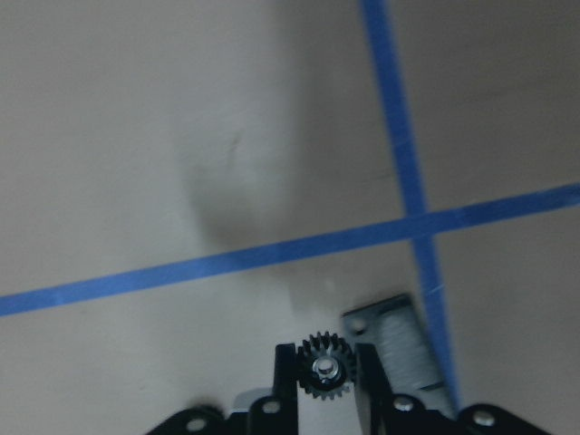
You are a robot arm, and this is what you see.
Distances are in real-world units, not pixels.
Distance (the spot at pixel [81, 416], the spot at pixel [182, 266]):
96 millimeters
pixel of the small black bearing gear:
[324, 368]
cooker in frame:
N
range the spot at pixel [401, 222] to the spot at pixel [539, 285]:
68 millimeters
